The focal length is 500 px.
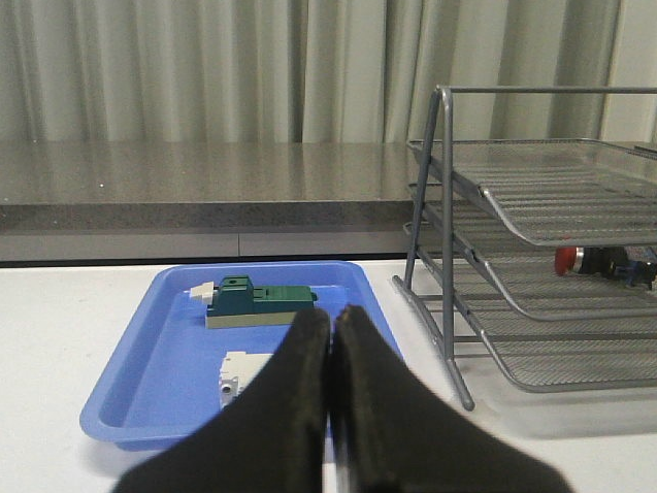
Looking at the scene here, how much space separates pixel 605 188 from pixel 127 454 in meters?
0.531

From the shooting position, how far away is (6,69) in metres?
1.175

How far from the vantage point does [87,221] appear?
0.712 m

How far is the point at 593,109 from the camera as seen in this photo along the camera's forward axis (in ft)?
4.286

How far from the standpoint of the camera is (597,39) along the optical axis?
1238 mm

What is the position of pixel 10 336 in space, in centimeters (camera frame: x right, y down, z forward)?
(-34.1, 9.6, 55.3)

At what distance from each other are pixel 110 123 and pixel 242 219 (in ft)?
2.233

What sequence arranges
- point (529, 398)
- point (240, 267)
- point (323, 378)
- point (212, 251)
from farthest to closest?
point (212, 251) > point (240, 267) > point (529, 398) > point (323, 378)

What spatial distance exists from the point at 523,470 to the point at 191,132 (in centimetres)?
129.5

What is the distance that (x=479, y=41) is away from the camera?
1232 millimetres

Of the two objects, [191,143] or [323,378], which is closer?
[323,378]

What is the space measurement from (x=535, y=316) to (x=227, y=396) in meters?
0.250

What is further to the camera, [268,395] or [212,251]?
[212,251]

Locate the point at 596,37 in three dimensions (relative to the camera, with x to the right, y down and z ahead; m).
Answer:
(0.663, -0.517, 1.238)

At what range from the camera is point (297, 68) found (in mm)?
1237

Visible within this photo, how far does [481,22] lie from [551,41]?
18.3 centimetres

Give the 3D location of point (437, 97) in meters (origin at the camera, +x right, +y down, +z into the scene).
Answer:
(0.106, -0.144, 0.485)

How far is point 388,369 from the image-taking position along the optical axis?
89 mm

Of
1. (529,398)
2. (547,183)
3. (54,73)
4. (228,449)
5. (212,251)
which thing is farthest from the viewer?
(54,73)

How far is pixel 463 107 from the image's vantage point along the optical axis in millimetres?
1320

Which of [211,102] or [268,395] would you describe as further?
[211,102]

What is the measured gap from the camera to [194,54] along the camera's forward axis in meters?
1.210

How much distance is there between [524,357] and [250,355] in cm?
26.2
